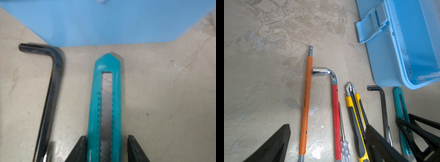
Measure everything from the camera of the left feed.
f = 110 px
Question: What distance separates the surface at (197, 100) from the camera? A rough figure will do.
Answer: Around 4 inches

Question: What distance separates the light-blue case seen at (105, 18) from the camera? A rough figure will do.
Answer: Around 3 inches

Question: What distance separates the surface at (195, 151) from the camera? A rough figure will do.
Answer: Around 4 inches

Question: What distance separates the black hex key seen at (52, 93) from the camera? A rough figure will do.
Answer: Around 4 inches

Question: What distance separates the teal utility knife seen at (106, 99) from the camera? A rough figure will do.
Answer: Around 4 inches

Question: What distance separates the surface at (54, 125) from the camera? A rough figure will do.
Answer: Around 4 inches

